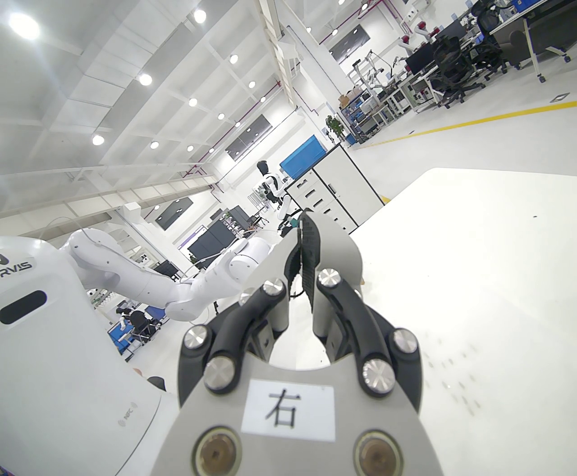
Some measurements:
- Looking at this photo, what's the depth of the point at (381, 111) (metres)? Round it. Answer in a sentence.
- I'd say 5.7 m.
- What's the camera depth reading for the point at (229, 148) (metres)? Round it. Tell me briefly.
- Looks like 6.1 m.
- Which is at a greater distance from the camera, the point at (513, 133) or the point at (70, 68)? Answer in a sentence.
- It's the point at (70, 68).
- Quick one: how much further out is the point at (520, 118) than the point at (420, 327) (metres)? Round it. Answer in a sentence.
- The point at (520, 118) sits 1.4 m further back.
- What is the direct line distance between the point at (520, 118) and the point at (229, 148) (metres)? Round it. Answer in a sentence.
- That's roughly 5.9 m.
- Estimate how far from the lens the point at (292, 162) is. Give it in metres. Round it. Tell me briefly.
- Approximately 2.2 m.
